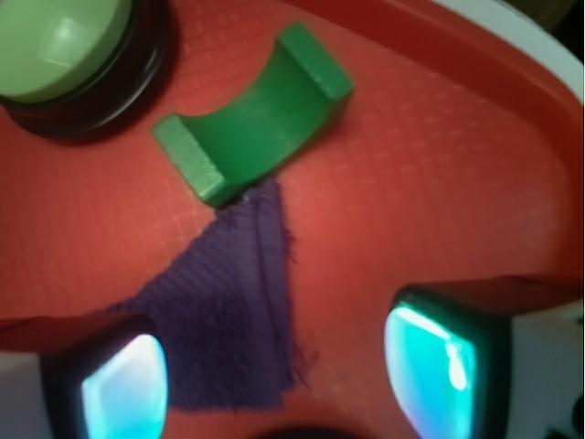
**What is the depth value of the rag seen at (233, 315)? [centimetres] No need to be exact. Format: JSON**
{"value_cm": 10}

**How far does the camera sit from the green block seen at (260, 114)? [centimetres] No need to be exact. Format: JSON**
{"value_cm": 11}

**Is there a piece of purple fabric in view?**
Yes, there is a piece of purple fabric.

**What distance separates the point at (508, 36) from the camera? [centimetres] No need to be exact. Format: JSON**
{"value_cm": 12}

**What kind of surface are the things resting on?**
A red textured tray

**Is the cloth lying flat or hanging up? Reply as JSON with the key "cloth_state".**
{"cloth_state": "lying flat"}

